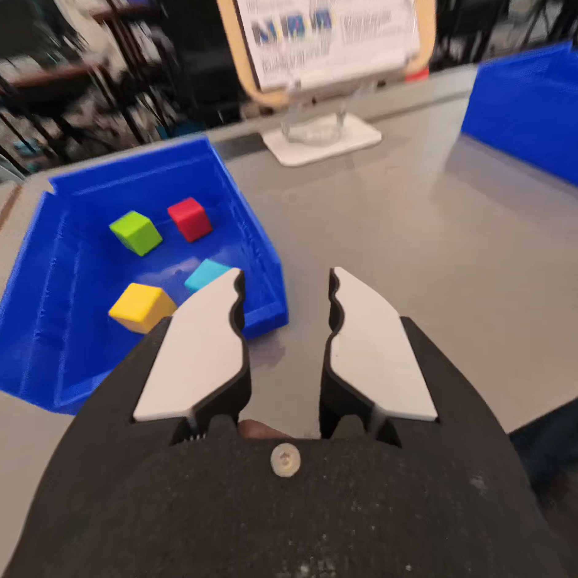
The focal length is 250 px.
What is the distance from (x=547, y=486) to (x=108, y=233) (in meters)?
0.63

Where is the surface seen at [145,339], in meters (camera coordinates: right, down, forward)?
(-0.048, 0.017, 0.082)

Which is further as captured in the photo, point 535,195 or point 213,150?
point 535,195

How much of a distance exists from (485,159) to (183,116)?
2173mm

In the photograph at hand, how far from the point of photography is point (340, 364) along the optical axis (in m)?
0.07

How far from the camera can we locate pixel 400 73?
41.0 cm

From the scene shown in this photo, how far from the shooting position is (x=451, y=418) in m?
0.06

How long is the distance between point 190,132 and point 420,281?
219.3 centimetres

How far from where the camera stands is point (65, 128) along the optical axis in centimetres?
216.5

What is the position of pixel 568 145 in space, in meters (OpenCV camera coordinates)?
(0.404, -0.207, 0.355)

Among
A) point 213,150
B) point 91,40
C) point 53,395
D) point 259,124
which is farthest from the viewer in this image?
point 91,40

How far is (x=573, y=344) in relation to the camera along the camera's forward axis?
0.23m

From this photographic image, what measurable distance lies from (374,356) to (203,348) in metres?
0.05

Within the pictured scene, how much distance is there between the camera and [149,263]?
352 millimetres

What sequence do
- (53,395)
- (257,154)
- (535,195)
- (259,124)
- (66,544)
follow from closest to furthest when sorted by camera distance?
1. (66,544)
2. (53,395)
3. (535,195)
4. (257,154)
5. (259,124)

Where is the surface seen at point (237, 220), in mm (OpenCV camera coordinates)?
(-64, -85, 303)

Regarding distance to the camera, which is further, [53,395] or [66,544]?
[53,395]

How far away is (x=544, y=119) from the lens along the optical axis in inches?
14.50

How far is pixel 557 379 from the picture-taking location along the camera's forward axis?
0.715 feet

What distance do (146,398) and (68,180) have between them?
402 millimetres

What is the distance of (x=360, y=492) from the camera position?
1.76 inches

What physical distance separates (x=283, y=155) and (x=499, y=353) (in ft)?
1.57
